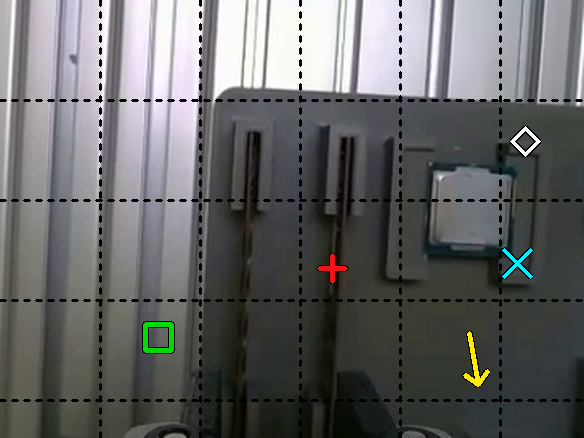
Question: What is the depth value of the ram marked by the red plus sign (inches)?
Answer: 10.4 inches

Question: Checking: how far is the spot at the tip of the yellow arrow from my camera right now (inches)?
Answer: 11.0 inches

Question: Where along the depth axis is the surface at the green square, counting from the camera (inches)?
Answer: 10.6 inches

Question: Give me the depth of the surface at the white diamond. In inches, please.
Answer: 10.7 inches

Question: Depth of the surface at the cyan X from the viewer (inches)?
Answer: 10.6 inches

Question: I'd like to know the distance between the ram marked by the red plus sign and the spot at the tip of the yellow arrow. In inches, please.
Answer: 3.2 inches

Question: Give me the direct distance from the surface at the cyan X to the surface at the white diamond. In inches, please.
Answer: 2.0 inches

